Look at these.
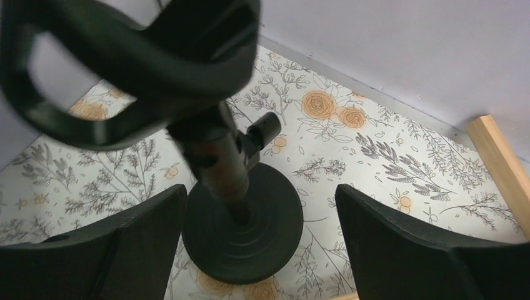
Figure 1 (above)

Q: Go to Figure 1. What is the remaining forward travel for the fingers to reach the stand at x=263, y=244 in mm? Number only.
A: 6
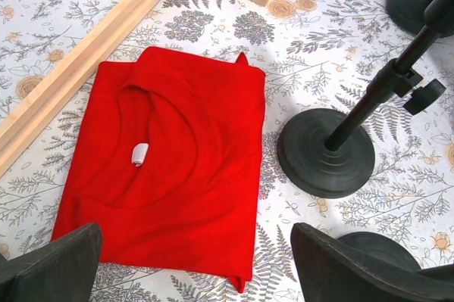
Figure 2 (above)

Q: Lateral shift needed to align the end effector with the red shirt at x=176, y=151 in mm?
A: left 26
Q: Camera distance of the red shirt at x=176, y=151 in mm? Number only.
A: 345
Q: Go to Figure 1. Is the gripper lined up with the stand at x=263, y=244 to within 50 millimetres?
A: No.
